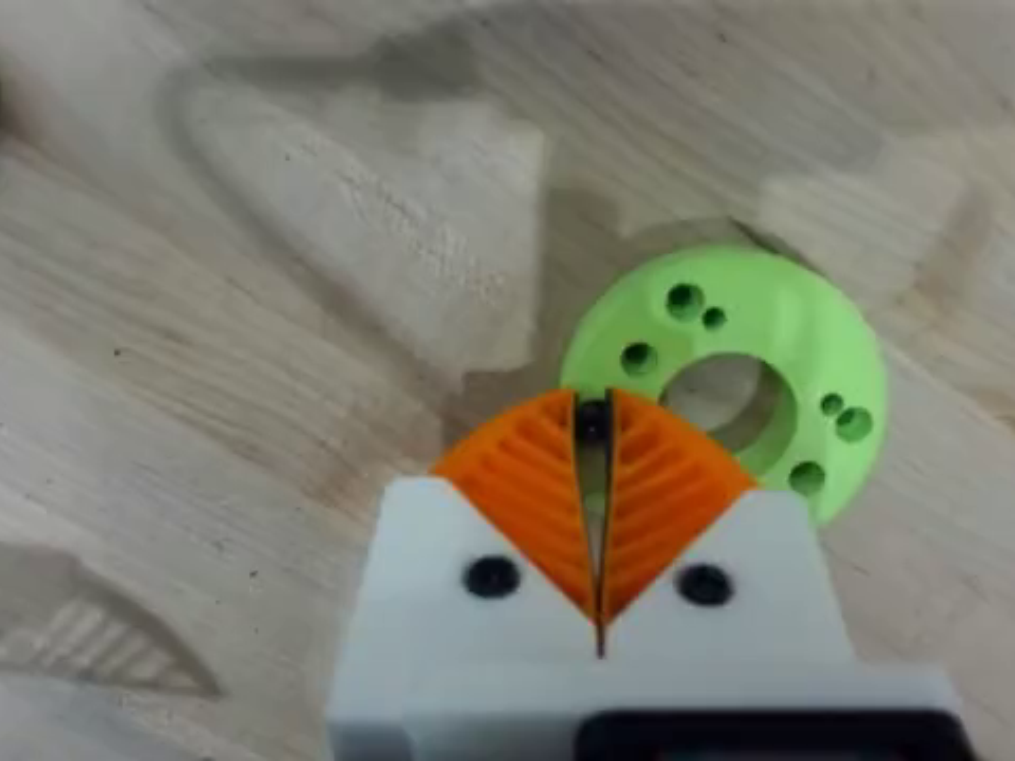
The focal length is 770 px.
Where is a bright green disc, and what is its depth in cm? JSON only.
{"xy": [825, 360], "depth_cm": 20.0}
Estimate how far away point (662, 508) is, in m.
0.16
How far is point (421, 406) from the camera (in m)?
0.22
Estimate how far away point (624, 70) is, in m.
0.20
